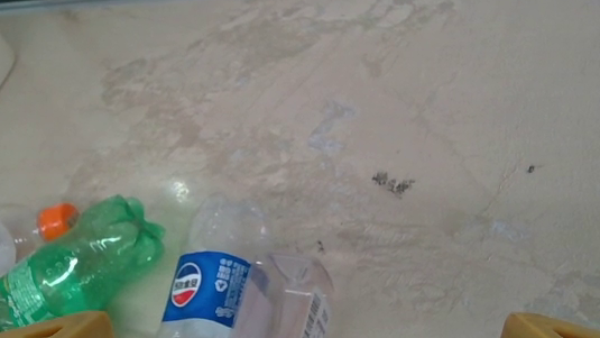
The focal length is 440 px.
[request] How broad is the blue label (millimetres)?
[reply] 46 mm
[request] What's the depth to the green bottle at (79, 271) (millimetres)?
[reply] 292 mm
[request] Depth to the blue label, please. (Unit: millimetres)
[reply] 261 mm
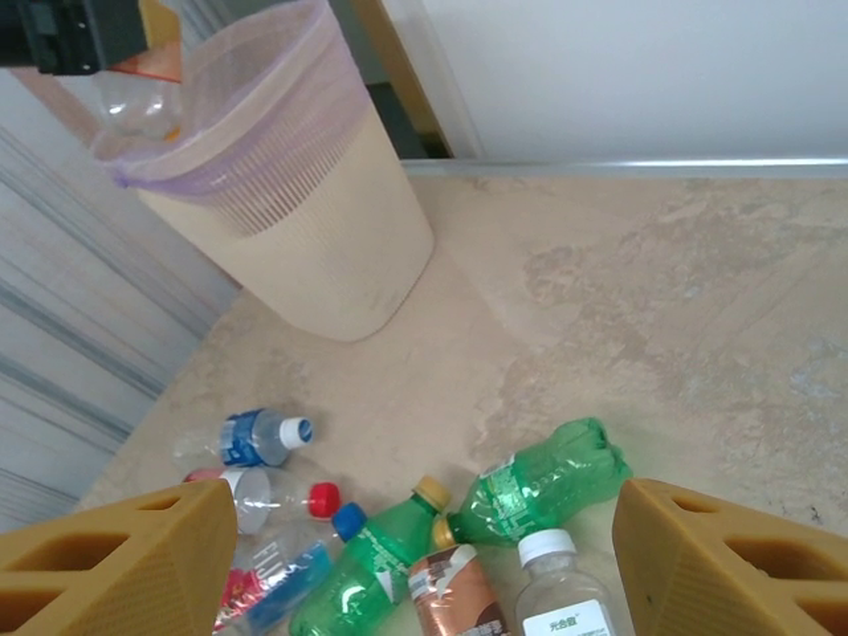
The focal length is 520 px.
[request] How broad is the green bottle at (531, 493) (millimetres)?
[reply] 54 mm
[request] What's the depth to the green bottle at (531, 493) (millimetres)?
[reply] 381 mm
